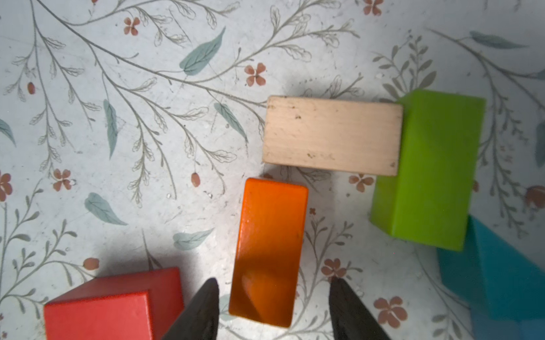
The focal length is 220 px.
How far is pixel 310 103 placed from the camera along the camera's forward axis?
0.323ft

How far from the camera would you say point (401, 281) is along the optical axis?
120mm

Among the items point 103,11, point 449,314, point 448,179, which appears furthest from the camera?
point 103,11

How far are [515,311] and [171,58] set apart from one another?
204mm

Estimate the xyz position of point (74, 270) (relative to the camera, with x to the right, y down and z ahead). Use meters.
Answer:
(-0.125, 0.059, 0.144)

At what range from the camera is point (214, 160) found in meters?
0.134

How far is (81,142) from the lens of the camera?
14.4 centimetres

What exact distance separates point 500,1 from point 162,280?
0.753 ft

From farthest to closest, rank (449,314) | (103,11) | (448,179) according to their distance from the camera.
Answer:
(103,11), (449,314), (448,179)

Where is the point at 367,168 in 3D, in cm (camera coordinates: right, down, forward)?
(4.1, -0.1, 9.5)

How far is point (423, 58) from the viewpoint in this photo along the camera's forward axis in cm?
12.0

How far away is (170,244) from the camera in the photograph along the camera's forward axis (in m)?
0.136

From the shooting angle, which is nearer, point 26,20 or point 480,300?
point 480,300

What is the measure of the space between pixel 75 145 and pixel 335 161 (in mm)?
162

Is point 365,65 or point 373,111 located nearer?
point 373,111

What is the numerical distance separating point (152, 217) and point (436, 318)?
16.9 centimetres

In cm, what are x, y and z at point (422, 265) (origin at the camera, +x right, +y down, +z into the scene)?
(8.1, 4.8, 11.9)

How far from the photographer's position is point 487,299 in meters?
0.088

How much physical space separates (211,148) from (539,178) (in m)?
0.178

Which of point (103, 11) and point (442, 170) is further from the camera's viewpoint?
point (103, 11)

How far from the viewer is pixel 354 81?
0.124 meters

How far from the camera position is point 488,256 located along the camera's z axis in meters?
0.088

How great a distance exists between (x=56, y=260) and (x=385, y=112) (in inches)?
8.22
